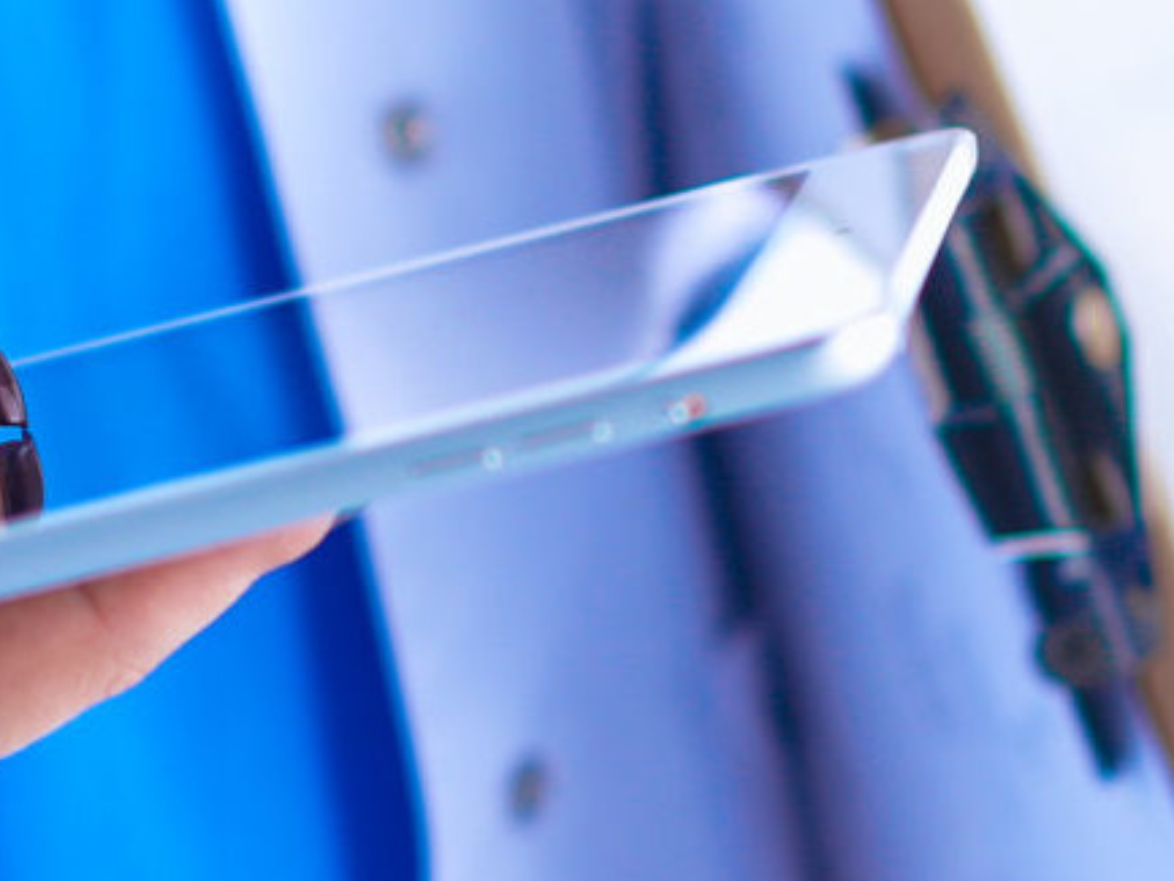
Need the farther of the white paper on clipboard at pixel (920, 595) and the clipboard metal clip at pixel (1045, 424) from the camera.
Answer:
The white paper on clipboard.
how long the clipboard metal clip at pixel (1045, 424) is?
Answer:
0.088 meters.
